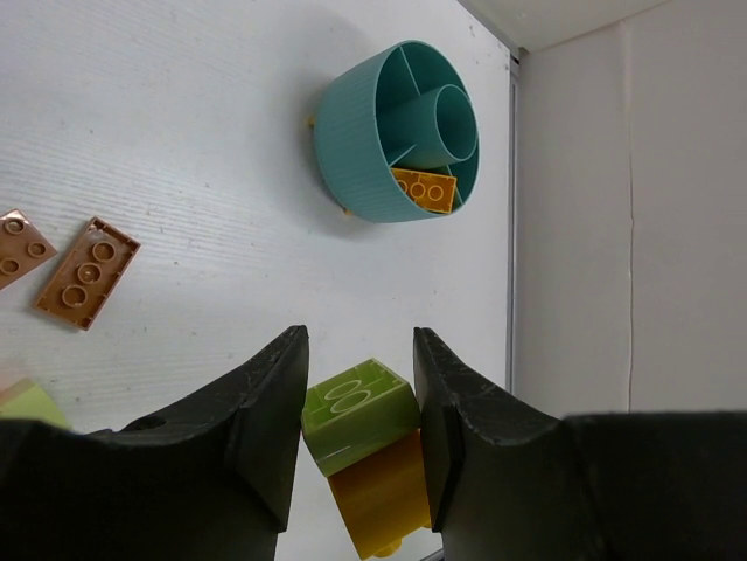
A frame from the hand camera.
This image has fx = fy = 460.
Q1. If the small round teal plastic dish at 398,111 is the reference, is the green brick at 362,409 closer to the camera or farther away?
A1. closer

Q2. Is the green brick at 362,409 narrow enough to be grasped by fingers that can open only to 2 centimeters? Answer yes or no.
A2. no

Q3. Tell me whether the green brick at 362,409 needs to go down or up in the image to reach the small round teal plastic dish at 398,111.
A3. up

